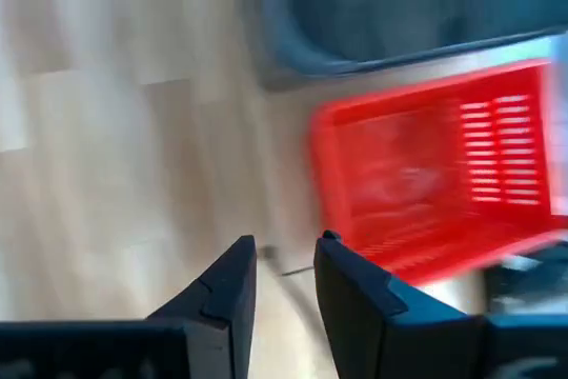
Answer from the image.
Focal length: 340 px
Prompt: Which direction and how far sideways to align the fingertips with the red basket near (438, 167)?
Response: Right: 15.3 centimetres

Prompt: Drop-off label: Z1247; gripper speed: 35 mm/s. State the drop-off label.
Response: The drop-off label is Z1247.

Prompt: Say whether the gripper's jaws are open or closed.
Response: Open

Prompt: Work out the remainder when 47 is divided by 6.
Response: The remainder is 5.

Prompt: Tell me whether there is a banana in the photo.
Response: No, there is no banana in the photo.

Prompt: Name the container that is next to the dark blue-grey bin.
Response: A red plastic basket

